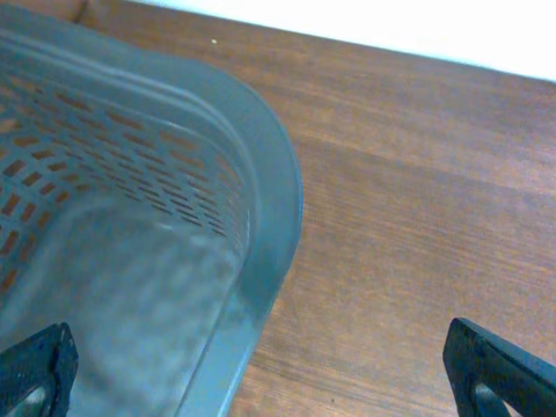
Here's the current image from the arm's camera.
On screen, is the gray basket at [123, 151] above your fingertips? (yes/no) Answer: yes
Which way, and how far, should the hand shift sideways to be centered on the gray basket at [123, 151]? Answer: left 10 cm
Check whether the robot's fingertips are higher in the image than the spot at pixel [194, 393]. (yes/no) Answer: yes
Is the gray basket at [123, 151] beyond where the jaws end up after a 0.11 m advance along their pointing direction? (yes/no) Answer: yes
